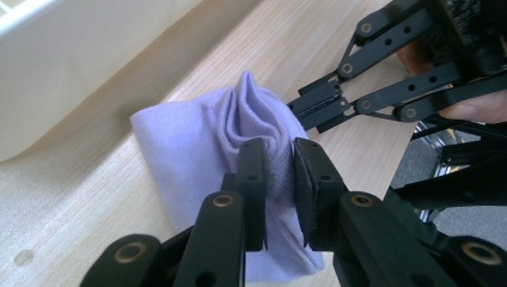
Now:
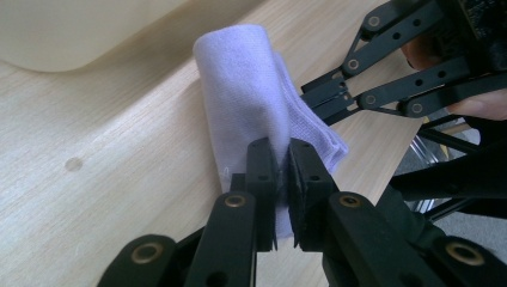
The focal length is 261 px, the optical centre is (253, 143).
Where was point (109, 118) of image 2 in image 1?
[61, 199]
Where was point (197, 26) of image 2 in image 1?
[151, 80]
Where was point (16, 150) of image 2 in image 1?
out of view
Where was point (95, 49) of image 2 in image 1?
[31, 134]
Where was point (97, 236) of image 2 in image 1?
out of view
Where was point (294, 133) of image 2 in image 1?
hidden
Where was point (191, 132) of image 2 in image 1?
[154, 196]
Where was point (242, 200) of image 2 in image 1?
on the gripper
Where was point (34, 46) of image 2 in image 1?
out of view
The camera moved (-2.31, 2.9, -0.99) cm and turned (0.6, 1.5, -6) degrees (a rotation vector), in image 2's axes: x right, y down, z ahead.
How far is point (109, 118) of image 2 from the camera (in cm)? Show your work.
Match in image 1: (61, 199)
Lens distortion: small
Without the rotation = (61, 199) rotated by (-0.6, -1.5, 6) degrees = (45, 182)
Disparity in x = 45 - 109 = -64 px
Pixels from centre = 45 - 253 = -208 px
Depth = (focal length · move right - pixels from centre · move ahead) / disparity = (261 · (-2.31) - (-208) · (-0.99)) / (-64) = (-602.91 - 205.92) / (-64) = -808.83 / (-64) = 12.6 cm
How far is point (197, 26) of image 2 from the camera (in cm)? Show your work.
Match in image 1: (151, 80)
Lens distortion: small
Without the rotation = (151, 80) rotated by (-0.6, -1.5, 6) degrees = (150, 72)
Disparity in x = 150 - 197 = -47 px
Pixels from centre = 150 - 253 = -103 px
Depth = (focal length · move right - pixels from centre · move ahead) / disparity = (261 · (-2.31) - (-103) · (-0.99)) / (-47) = (-602.91 - 101.97) / (-47) = -704.88 / (-47) = 15.0 cm
